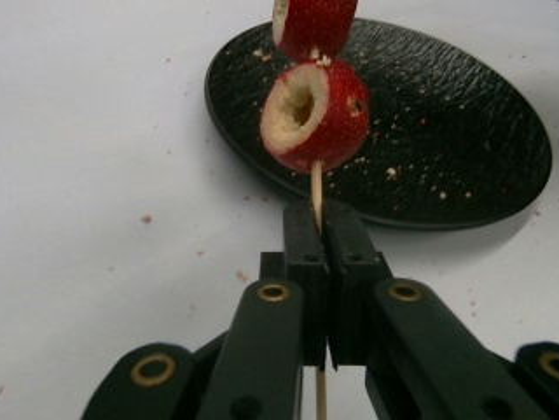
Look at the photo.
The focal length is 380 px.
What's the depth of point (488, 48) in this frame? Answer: Approximately 0.348 m.
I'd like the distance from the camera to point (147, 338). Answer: Maybe 0.145 m.
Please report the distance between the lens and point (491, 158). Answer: It's 0.220 m away.
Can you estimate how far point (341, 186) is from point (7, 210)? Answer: My estimate is 0.158 m.
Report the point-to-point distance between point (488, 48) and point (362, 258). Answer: It comes to 0.359 m.
